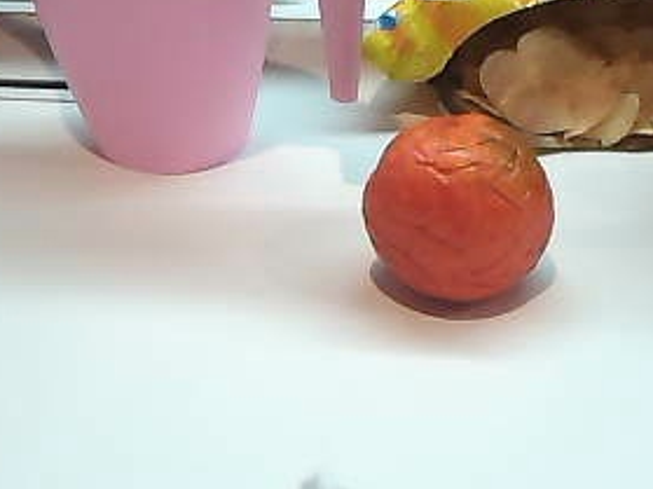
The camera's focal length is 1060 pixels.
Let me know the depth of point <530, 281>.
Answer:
Approximately 43.4 centimeters.
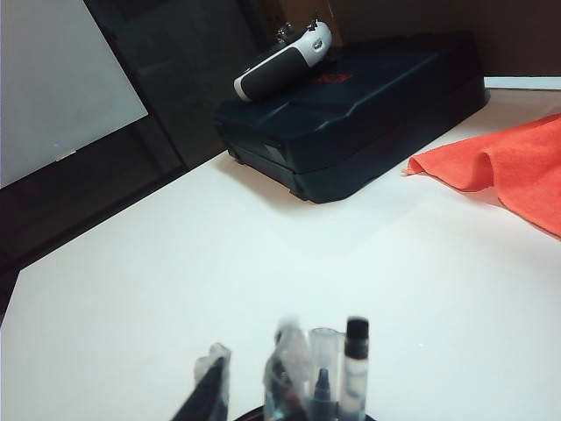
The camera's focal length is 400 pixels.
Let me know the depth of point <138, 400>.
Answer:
Approximately 32.1 centimeters.
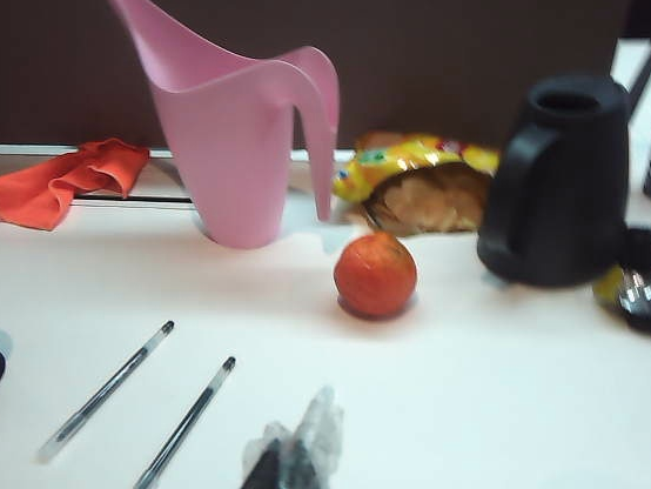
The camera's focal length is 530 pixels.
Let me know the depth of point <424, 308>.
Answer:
Approximately 49.1 centimeters.
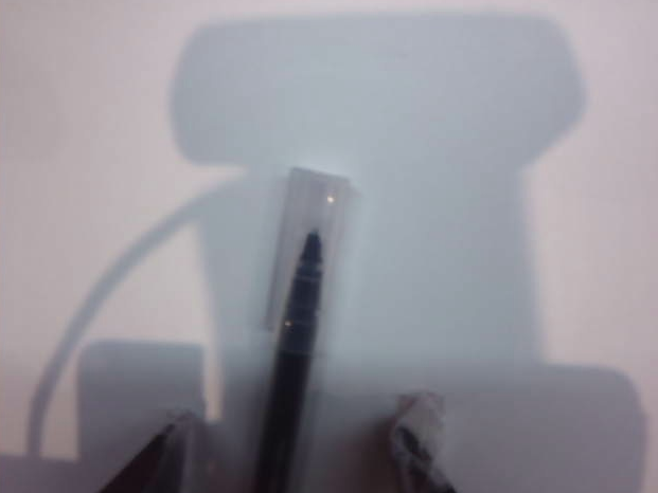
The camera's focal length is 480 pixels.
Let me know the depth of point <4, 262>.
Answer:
Approximately 11.4 centimeters.
